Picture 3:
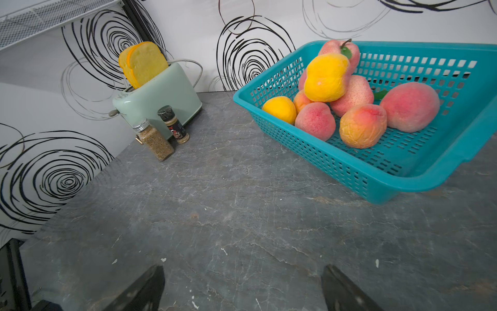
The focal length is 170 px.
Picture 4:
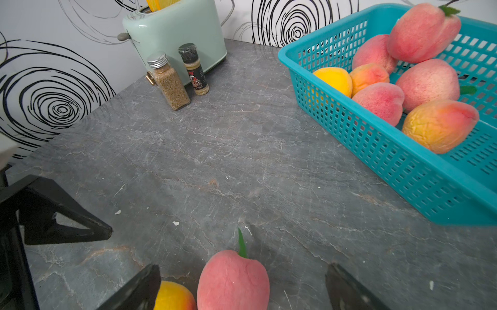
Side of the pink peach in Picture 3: right.
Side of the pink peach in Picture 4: right.
